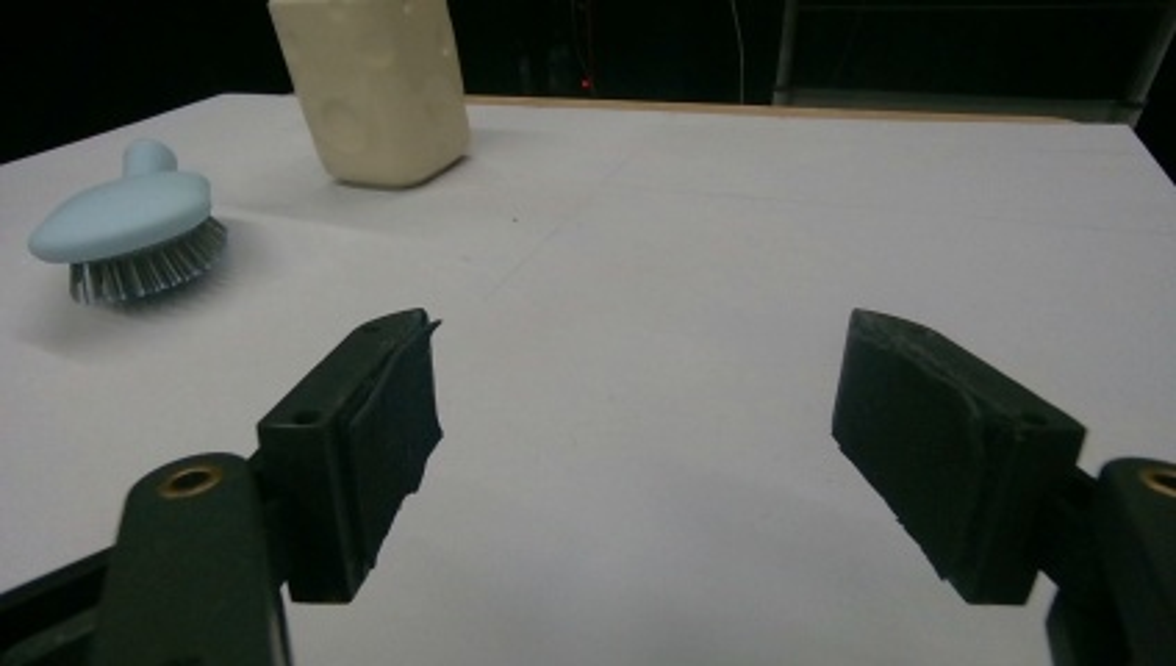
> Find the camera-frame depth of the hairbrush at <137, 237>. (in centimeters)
24.9 centimeters
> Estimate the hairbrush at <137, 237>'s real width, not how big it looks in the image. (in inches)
2.3 inches
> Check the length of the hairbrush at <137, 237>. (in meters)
0.082 meters
